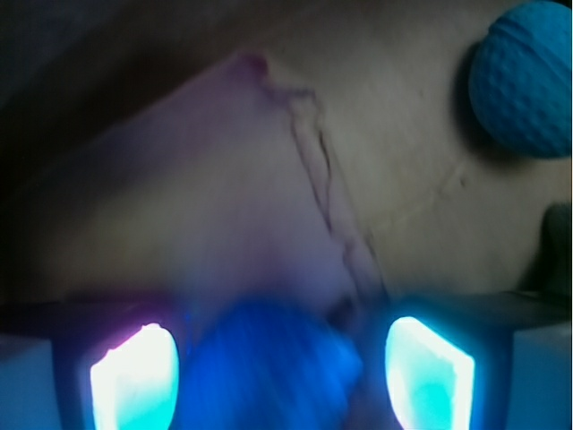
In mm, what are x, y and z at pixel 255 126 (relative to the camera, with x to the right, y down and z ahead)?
(-4, -24, 78)

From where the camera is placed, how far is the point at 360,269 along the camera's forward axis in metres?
0.085

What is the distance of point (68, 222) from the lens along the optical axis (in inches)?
2.86

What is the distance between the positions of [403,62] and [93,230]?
99mm

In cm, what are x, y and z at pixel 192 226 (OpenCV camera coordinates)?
(-2.1, 0.2, 7.7)

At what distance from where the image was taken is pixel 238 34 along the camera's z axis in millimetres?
77

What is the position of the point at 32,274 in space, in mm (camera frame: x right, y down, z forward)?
(-62, 14, 72)

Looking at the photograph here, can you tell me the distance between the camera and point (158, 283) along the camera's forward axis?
0.077 m

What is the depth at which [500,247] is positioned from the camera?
0.303ft

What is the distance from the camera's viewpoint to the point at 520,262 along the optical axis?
0.308ft

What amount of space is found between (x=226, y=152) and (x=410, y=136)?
55 millimetres

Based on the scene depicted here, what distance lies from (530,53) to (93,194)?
0.113 metres

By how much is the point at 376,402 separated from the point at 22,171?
119mm

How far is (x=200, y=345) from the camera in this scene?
7.8 centimetres

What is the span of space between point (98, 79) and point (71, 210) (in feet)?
0.112

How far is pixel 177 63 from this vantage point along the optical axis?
2.93 inches

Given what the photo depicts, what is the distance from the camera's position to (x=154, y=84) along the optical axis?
0.243 ft

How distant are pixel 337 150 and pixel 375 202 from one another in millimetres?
19
